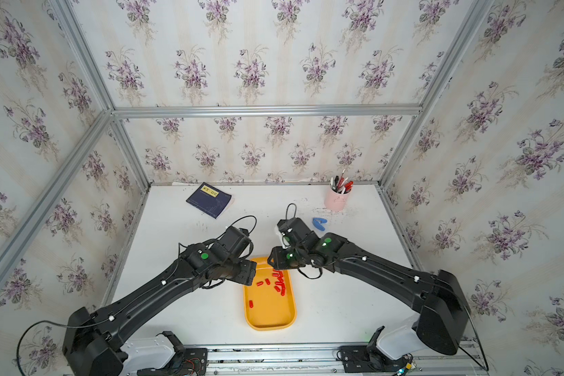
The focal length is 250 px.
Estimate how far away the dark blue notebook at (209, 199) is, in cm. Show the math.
Edge pixels: (202, 211), (216, 187)
Real size ~ 12.8 cm
Apparent size = sqrt((216 - 202)**2 + (211 - 187)**2) = 28 px
Depth = focal length * real size / apparent size = 250 * 12.8 / 28 = 114.3 cm
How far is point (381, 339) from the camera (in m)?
0.63
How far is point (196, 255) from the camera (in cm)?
52.9
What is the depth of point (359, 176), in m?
1.27
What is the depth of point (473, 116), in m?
0.80
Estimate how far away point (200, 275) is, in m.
0.50
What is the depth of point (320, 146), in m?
1.13
